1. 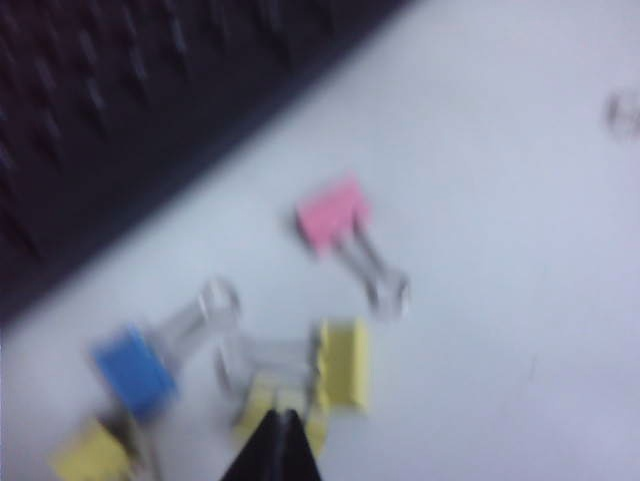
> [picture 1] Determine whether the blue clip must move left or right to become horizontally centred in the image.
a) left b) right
b
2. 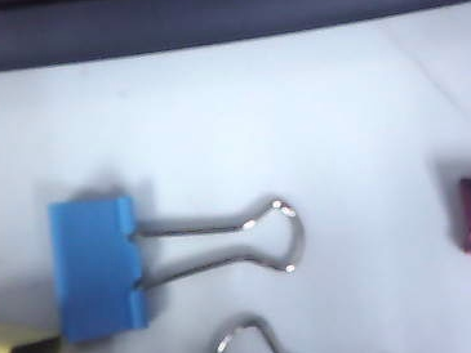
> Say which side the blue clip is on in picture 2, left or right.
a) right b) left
b
